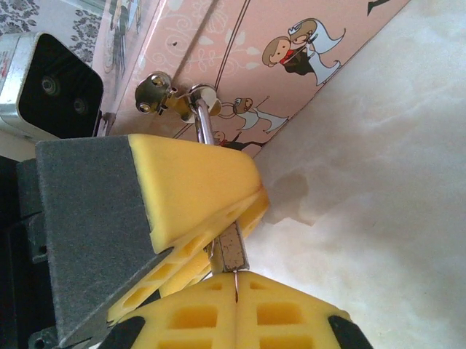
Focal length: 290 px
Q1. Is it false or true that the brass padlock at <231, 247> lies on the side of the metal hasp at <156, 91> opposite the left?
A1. True.

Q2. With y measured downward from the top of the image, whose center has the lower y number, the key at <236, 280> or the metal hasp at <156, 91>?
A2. The metal hasp.

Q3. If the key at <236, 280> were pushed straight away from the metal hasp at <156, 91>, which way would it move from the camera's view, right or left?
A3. Right.

